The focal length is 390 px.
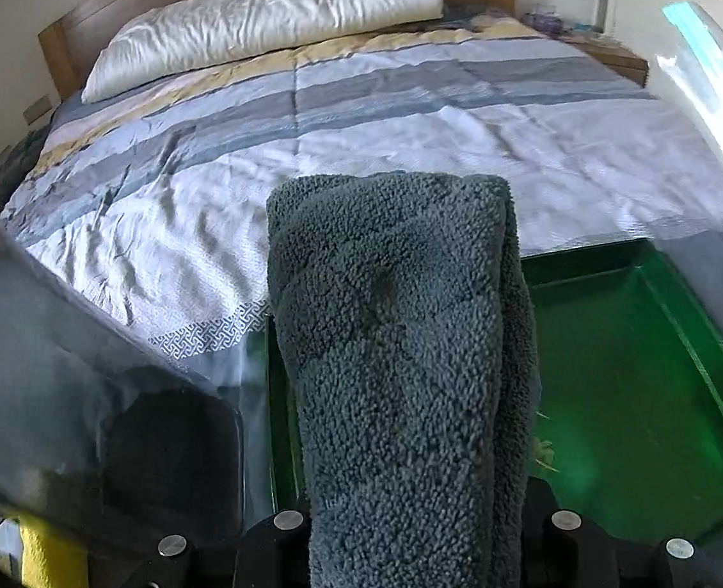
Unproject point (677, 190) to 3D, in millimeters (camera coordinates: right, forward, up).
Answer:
(349, 335, 135)

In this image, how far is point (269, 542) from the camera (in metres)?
0.067

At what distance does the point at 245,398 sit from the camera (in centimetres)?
25.5

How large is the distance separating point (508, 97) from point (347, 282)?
58.4cm

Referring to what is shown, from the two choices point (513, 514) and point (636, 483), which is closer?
point (513, 514)

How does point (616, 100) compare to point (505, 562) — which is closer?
point (505, 562)

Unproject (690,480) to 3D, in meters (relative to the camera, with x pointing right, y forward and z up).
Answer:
(0.196, 0.156, -0.107)

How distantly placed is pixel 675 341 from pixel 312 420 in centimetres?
27.8

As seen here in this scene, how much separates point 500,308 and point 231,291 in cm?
27.7

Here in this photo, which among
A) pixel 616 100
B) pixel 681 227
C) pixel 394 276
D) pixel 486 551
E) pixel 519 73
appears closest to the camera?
pixel 486 551

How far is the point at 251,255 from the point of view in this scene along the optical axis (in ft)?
1.123

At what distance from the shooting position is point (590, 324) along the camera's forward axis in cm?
24.4

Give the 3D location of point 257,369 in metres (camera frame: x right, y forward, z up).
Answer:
(-0.073, 0.264, -0.050)

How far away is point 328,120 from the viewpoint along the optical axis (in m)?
0.533

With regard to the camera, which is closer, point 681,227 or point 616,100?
point 681,227

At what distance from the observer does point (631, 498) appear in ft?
0.532

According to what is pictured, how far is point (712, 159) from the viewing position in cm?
37.5

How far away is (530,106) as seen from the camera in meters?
0.499

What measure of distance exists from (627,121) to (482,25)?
68.4 cm

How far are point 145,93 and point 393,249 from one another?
120.0cm

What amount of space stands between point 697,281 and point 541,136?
0.266m

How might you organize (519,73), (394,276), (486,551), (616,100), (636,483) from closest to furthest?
(486,551), (394,276), (636,483), (616,100), (519,73)

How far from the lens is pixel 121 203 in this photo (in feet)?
1.622
